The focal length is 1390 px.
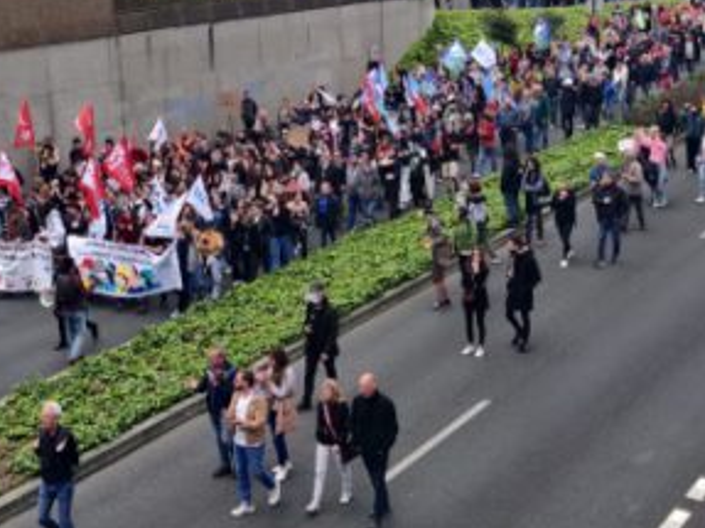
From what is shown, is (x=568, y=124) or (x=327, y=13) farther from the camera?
(x=327, y=13)

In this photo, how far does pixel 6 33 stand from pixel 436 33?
2153cm

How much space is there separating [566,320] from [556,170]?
33.5 feet

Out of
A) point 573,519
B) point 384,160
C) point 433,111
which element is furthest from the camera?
point 433,111

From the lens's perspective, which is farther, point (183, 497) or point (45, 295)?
point (45, 295)

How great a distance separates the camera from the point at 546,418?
16.7 m

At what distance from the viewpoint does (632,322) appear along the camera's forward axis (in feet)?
66.8

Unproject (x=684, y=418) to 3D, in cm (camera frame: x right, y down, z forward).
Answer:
(376, 175, 1649)

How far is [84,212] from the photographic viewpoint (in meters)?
24.4

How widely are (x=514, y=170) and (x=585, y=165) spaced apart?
17.4 ft

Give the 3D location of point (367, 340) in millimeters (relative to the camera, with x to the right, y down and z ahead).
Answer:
(200, 1092, 20326)

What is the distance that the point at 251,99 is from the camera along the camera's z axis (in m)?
38.6

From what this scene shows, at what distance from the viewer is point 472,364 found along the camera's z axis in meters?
18.9

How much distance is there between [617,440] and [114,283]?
9513 millimetres

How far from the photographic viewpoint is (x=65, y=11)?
31.9 meters

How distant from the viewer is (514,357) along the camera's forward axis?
19.1 metres

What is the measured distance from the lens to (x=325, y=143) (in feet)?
95.5

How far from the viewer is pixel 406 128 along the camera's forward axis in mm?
31713

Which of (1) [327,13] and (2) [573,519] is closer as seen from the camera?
(2) [573,519]

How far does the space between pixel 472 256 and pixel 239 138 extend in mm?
15469

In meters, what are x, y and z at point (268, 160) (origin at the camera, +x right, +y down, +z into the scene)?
(-1.65, -2.04, 27.49)

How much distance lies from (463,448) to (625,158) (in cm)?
1686

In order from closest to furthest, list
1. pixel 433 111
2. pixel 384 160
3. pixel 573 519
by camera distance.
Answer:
pixel 573 519 → pixel 384 160 → pixel 433 111
